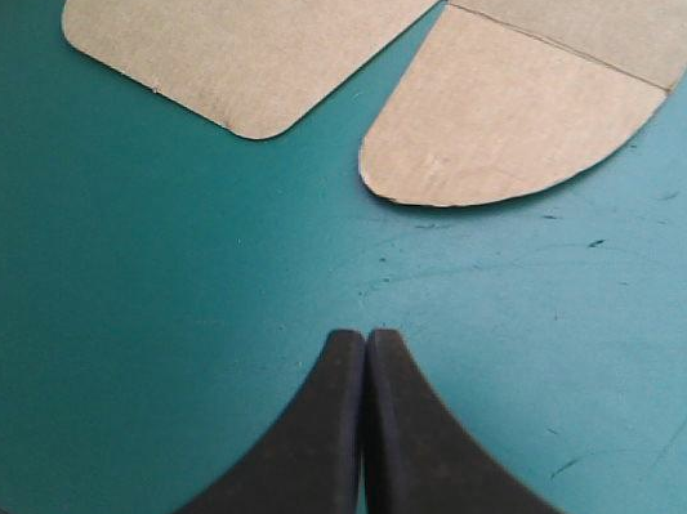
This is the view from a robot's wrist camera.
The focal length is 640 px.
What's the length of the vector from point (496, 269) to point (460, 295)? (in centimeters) Roughly 1.7 centimeters.
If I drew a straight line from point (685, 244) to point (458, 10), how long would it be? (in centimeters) Roughly 12.8 centimeters.
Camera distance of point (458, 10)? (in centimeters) Roughly 26.0 centimeters.
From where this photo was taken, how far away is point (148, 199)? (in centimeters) Roughly 27.0 centimeters.
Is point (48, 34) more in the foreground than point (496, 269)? Nope.
